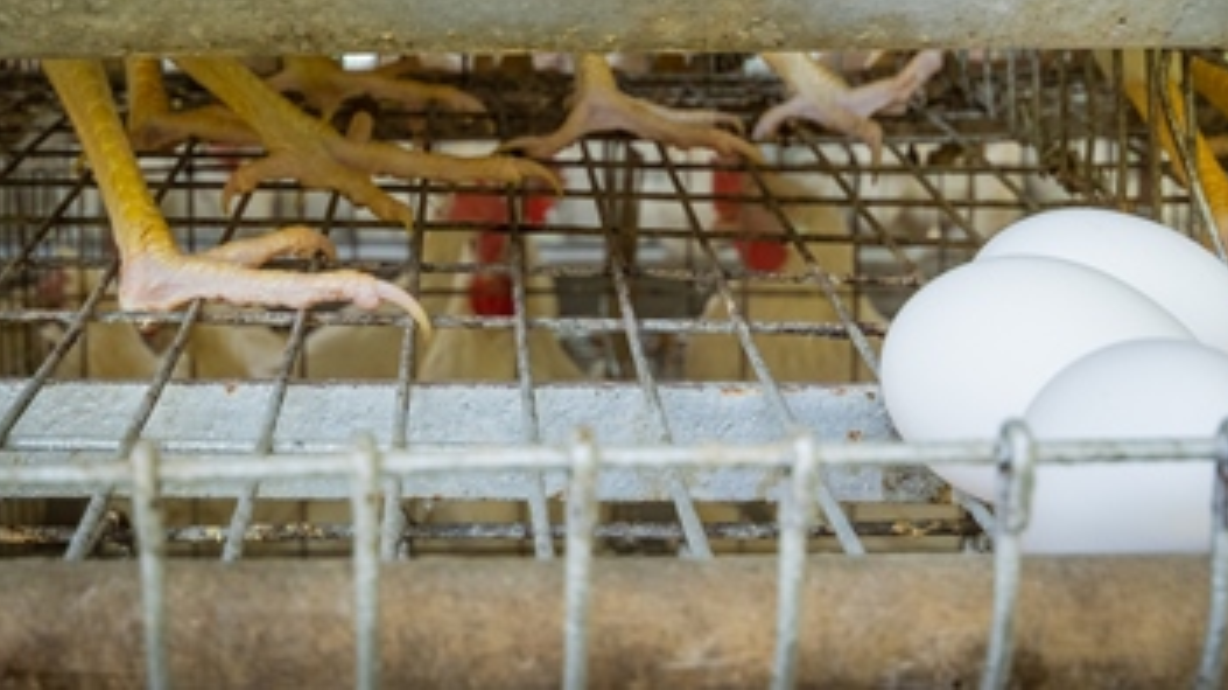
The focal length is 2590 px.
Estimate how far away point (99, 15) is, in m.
0.514
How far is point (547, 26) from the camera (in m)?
0.519
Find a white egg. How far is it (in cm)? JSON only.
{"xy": [1002, 345], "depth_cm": 45.8}
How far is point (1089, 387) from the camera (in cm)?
42.3
